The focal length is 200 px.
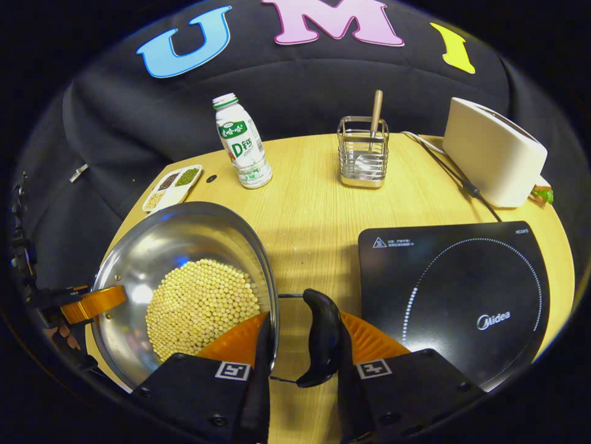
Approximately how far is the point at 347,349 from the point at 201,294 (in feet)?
0.578

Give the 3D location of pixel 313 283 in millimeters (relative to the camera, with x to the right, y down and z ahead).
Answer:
(21, 84, 226)

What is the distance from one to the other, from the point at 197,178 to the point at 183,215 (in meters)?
0.294

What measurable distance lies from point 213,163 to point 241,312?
1.547 ft

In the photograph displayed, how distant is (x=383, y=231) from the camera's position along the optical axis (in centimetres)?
20.0

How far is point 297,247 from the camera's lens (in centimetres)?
26.7

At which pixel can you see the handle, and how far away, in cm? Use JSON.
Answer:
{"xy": [322, 337], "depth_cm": 9.8}

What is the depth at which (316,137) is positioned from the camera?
483 mm

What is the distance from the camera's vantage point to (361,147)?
0.856ft

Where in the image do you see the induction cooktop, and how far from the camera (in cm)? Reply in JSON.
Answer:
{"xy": [460, 296], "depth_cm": 12.7}

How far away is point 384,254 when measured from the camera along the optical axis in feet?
0.594

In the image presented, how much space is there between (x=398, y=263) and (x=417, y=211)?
0.141 metres

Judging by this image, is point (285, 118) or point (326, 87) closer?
point (326, 87)

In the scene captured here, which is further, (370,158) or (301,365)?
(370,158)

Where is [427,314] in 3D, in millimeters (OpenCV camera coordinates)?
(116, 91, 128)

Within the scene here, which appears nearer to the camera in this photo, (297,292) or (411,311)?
(411,311)

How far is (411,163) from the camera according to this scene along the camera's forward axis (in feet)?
1.125

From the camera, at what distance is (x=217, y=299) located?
0.609ft

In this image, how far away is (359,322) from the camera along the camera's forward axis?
11.0 cm
